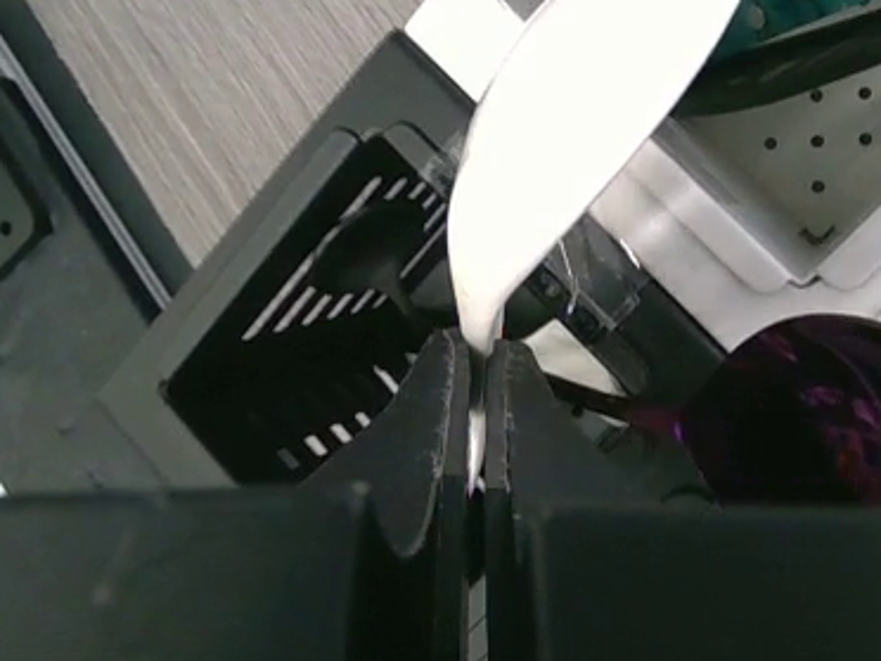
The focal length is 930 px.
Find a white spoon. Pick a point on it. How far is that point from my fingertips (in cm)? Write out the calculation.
Where the fingertips would meet: pixel (483, 362), depth ≈ 14.9 cm
White spoon: pixel (621, 39), depth ≈ 11.4 cm
Ahead = object depth - fingertip depth = 11.4 - 14.9 = -3.5 cm
Right of the fingertips ≈ 1.8 cm
Down from the fingertips ≈ -4.4 cm
Straight-line distance = √(ahead² + right² + down²) = √((-3.5)² + 1.8² + (-4.4)²) = 5.9 cm
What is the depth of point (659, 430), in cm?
16.0
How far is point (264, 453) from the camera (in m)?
0.21
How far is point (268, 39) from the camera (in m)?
0.33
